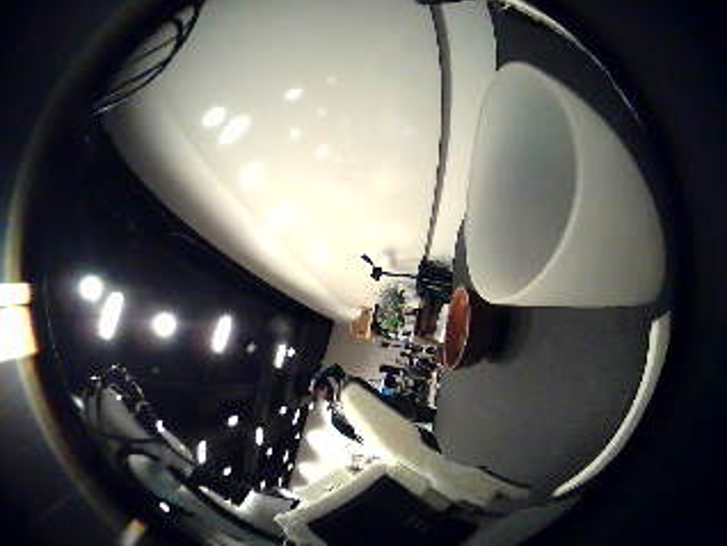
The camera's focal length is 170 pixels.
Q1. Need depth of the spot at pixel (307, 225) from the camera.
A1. Around 119.4cm.

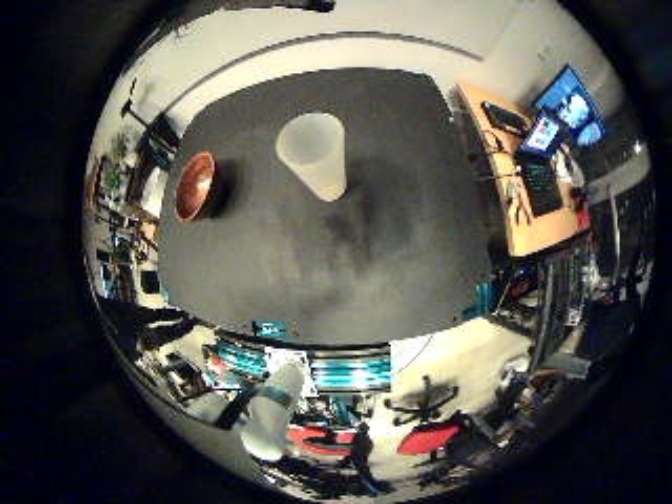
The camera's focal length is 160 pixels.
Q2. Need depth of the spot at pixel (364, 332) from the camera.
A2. Around 28.4cm.

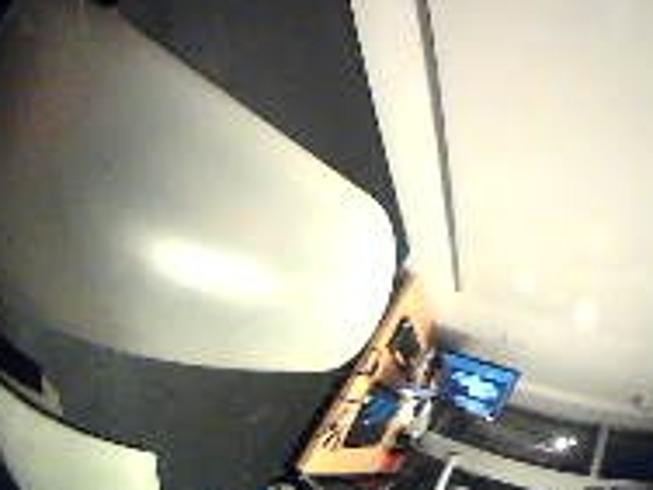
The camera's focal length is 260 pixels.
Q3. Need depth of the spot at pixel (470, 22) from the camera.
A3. Around 32.7cm.

